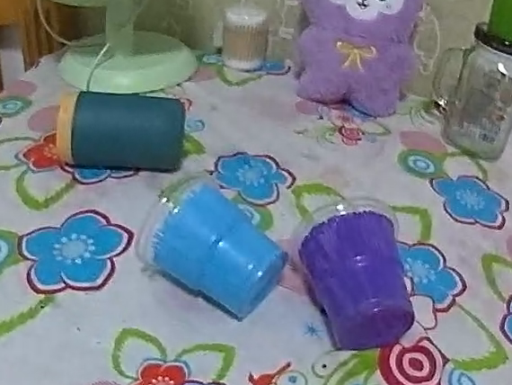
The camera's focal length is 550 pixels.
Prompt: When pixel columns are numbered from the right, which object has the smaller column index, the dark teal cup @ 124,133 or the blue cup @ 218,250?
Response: the blue cup

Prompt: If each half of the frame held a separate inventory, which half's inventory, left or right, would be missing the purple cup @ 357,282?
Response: left

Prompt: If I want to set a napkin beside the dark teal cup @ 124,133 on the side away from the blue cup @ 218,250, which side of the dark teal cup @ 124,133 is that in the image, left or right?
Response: left

